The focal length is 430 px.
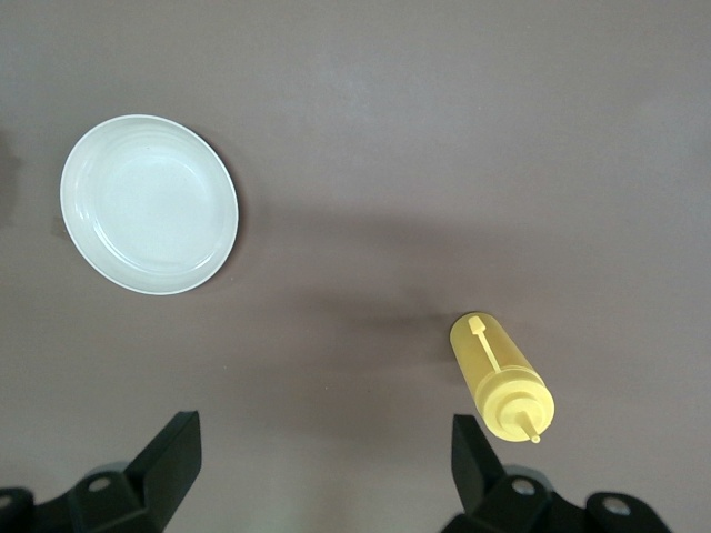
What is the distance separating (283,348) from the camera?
540mm

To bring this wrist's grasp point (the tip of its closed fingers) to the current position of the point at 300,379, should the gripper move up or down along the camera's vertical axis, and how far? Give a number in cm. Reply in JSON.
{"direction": "down", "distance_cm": 8.3}

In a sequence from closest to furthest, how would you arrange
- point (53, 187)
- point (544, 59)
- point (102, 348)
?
point (544, 59), point (53, 187), point (102, 348)

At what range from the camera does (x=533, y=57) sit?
448mm

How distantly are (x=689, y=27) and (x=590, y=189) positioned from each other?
0.181 m

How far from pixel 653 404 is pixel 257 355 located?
0.512m

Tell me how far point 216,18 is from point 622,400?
2.168 feet

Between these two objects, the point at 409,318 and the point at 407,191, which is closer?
the point at 407,191

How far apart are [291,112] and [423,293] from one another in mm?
256

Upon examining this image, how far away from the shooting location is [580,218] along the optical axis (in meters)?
0.490

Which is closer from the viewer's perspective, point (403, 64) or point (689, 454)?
point (403, 64)

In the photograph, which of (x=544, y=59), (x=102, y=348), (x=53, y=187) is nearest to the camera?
(x=544, y=59)

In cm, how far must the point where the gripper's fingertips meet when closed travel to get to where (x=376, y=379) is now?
39.4

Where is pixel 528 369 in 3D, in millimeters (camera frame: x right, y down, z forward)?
(154, 92, 389)

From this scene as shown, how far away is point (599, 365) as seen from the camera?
536 millimetres

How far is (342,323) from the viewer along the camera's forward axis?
0.528 metres

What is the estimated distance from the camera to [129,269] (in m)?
0.510

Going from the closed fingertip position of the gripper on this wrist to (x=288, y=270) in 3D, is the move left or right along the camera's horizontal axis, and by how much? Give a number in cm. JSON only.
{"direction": "left", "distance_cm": 7.3}

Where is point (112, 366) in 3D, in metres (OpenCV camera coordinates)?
(-0.319, 0.129, 0.554)

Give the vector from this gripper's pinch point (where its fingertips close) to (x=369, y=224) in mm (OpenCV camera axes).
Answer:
(24, -110, 333)

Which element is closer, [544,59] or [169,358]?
[544,59]

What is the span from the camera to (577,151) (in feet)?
1.545

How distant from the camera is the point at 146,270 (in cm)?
51.1

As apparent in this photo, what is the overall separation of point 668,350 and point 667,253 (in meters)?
0.125

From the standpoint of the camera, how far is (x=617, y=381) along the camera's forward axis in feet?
1.773

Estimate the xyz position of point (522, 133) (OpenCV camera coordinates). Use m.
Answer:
(0.180, -0.147, 0.468)

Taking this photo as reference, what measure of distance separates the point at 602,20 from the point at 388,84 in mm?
228
